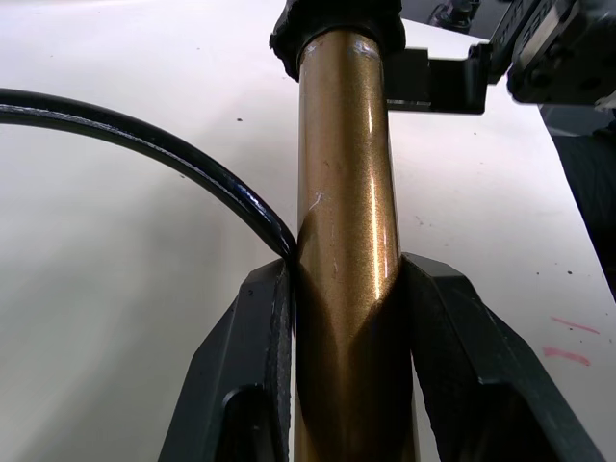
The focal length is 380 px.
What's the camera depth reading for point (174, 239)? 0.176 metres
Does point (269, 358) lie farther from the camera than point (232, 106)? no
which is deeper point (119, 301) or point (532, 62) point (119, 301)
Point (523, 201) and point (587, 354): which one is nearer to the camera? point (587, 354)
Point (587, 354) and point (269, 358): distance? 0.184 metres
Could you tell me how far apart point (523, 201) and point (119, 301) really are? 0.252 metres
